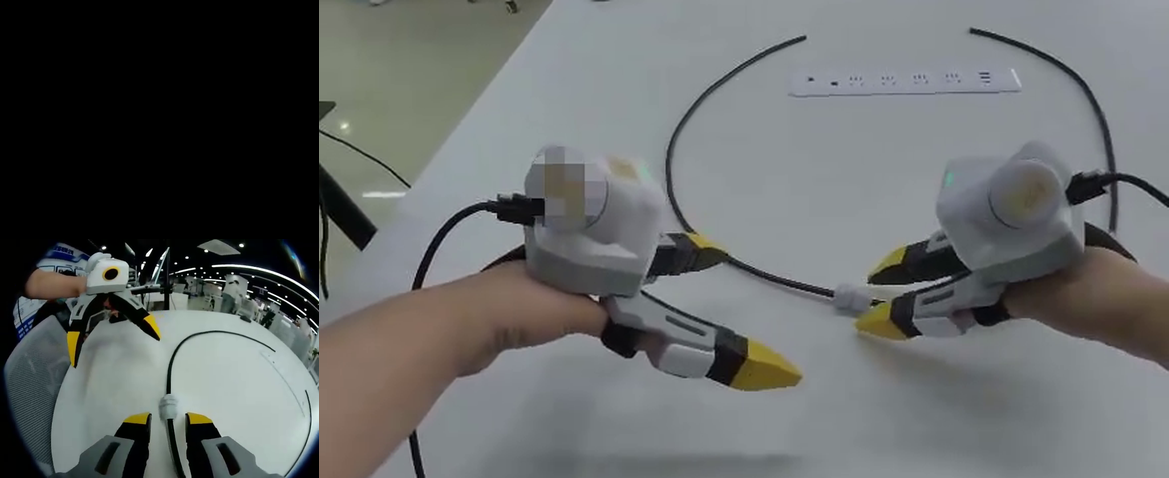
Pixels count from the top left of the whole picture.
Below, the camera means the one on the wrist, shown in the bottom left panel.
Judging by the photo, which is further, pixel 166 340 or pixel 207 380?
pixel 166 340

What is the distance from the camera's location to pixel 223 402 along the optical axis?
13.7cm

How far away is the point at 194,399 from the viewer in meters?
0.145

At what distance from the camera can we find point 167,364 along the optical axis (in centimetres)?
20.3

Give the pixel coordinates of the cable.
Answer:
(169,374)

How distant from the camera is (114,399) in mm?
142

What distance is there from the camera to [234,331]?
356mm

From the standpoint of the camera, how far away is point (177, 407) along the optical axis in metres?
0.135

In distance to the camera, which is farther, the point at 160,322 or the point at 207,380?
the point at 160,322

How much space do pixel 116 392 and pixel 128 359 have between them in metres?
0.084

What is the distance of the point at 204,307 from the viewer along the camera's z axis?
12.427 ft

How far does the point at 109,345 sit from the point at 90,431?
0.741 ft

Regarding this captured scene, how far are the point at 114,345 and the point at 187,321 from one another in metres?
0.295

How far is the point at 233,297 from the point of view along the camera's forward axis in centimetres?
225.8

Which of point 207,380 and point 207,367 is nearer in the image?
point 207,380

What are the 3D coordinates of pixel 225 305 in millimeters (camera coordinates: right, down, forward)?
(1982, -1827, 2616)

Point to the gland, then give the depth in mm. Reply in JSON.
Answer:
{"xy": [169, 407], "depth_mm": 119}

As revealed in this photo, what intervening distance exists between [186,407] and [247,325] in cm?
66.2

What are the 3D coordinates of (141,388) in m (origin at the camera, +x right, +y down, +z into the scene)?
(-0.035, 0.041, 0.160)
